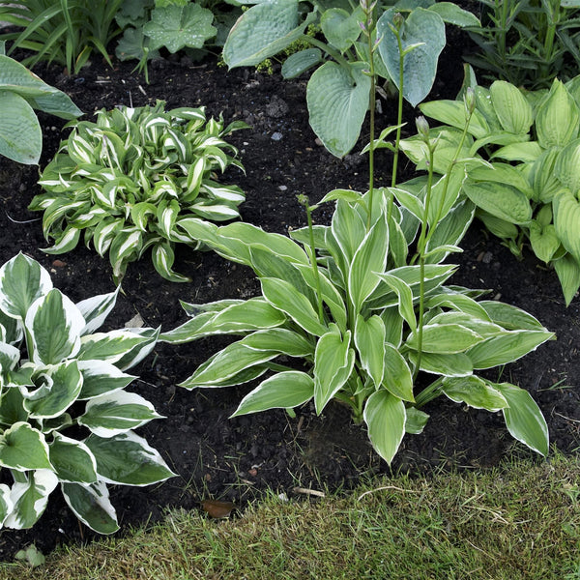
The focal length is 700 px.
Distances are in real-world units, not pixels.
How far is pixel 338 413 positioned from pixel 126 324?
2.89 ft

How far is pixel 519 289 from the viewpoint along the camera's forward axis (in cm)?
271

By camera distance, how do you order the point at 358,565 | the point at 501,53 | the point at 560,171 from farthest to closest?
the point at 501,53 > the point at 560,171 > the point at 358,565

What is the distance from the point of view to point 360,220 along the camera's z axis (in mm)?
2436

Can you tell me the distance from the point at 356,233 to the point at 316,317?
0.36 meters

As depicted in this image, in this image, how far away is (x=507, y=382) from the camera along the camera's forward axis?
245 cm

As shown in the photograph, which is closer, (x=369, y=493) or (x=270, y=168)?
(x=369, y=493)

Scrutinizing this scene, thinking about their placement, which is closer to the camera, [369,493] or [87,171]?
[369,493]

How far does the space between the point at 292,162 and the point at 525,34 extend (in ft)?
3.69

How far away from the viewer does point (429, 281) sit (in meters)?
2.36

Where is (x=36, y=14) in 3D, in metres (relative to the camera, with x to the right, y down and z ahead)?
(-1.26, -1.37, 3.46)

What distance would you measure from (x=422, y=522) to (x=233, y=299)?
1044 mm

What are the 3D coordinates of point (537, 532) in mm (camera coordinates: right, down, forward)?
(757, 739, 2133)

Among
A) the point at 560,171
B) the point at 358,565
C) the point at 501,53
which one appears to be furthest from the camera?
the point at 501,53

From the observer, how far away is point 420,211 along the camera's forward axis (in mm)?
2506

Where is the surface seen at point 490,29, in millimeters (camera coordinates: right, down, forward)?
(816, -1060, 2844)

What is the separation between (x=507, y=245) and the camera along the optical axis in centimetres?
279

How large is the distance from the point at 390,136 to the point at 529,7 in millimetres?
773

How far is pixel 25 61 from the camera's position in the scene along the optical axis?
3463mm

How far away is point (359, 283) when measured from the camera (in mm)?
2326

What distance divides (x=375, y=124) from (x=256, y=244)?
45.9 inches

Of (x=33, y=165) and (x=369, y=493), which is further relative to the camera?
(x=33, y=165)

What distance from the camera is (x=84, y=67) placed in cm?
358
